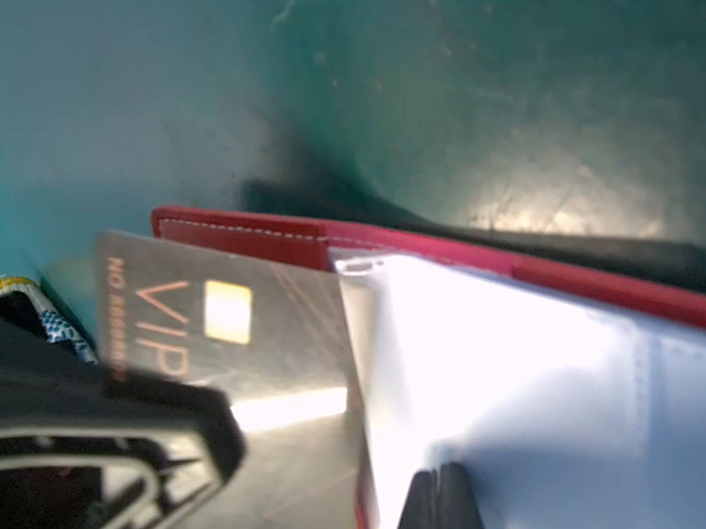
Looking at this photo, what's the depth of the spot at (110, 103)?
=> From the viewpoint of this photo, the spot at (110, 103) is 6.6 in away.
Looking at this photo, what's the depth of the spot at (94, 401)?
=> From the viewpoint of this photo, the spot at (94, 401) is 4.0 in away.
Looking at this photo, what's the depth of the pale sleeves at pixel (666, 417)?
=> From the viewpoint of this photo, the pale sleeves at pixel (666, 417) is 2.3 in away.
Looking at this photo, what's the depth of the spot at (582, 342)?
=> From the viewpoint of this photo, the spot at (582, 342) is 2.5 in away.
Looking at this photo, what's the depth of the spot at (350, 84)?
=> From the viewpoint of this photo, the spot at (350, 84) is 3.4 in away.
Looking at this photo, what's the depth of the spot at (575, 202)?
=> From the viewpoint of this photo, the spot at (575, 202) is 2.5 in away.
